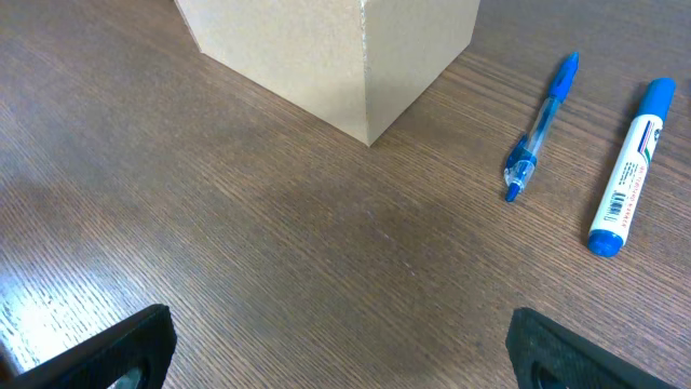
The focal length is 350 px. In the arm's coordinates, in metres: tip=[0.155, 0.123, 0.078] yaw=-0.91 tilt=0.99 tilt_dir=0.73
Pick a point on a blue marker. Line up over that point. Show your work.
Blue marker: at (610, 227)
Where the gripper would land: (360, 362)
Error right in the picture: about 0.131 m
Error up in the picture: about 0.061 m
Picture right, in the arm's axes = (cos(yaw), sin(yaw)) = (cos(-0.91), sin(-0.91)) = (0.614, -0.790)
Picture up, in the arm's axes = (-sin(yaw), cos(yaw)) = (0.790, 0.614)
Move = error right * picture right + error up * picture up = 0.131 * (0.614, -0.790) + 0.061 * (0.790, 0.614) = (0.129, -0.066) m
New position = tip + move = (0.155, 0.123) + (0.129, -0.066) = (0.284, 0.057) m
Distance to move = sqrt(0.129^2 + (-0.066)^2) = 0.145 m
Already lined up (within 0.02 m)? 0.145 >= 0.02, so no
